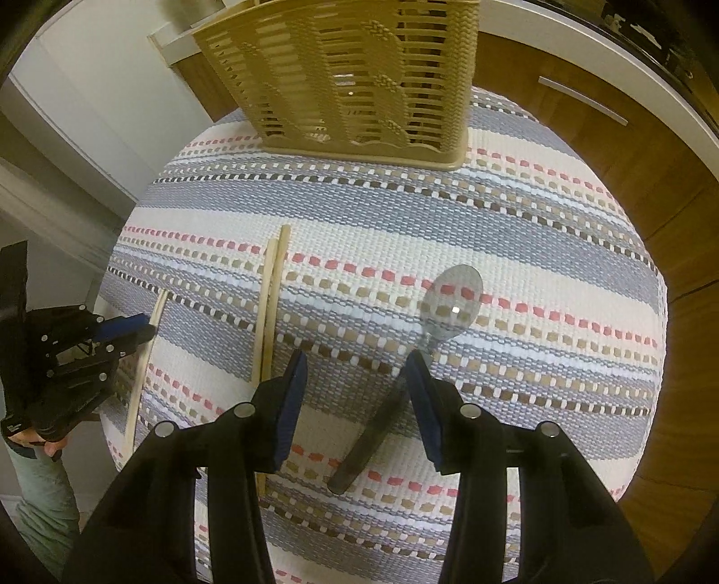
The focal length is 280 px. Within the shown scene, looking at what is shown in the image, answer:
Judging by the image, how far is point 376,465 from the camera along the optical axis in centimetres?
14.7

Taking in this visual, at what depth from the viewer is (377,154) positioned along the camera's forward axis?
0.659 feet

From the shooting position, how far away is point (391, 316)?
0.172m

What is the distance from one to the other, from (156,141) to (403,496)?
653 mm

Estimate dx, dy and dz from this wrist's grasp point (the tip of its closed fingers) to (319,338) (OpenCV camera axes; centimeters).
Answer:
(-2.6, -0.6, 4.7)

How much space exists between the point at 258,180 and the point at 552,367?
278 mm

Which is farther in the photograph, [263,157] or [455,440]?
[263,157]

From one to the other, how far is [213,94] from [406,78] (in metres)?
0.513

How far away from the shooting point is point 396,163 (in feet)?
0.657

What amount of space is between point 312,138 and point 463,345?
0.638ft

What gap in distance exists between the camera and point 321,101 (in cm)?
15.6

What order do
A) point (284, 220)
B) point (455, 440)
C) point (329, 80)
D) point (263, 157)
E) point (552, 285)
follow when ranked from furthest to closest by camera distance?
point (263, 157) → point (284, 220) → point (552, 285) → point (329, 80) → point (455, 440)

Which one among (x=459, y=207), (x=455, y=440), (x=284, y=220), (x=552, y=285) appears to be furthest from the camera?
(x=284, y=220)

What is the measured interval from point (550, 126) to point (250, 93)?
38.4cm

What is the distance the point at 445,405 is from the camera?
3.10 inches

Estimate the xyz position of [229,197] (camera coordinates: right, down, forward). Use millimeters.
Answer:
(-120, -88, 227)

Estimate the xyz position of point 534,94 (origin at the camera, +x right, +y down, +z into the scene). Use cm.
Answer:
(23.1, -25.9, 23.4)

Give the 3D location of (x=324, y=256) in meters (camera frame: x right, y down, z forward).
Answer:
(-0.024, -0.025, 0.192)

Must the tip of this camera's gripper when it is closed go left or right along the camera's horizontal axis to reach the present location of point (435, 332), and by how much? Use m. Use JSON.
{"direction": "right", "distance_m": 0.046}

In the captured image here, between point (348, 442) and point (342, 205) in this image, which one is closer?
point (348, 442)

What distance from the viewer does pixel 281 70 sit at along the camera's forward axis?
13.1 cm

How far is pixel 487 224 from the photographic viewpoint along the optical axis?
0.177 m

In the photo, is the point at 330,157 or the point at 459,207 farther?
the point at 330,157

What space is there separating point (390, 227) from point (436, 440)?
5.87 inches

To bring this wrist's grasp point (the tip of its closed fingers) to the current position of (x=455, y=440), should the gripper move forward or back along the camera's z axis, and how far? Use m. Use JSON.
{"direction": "back", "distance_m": 0.063}

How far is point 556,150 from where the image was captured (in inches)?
7.16

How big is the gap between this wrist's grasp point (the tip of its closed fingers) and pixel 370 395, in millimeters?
42
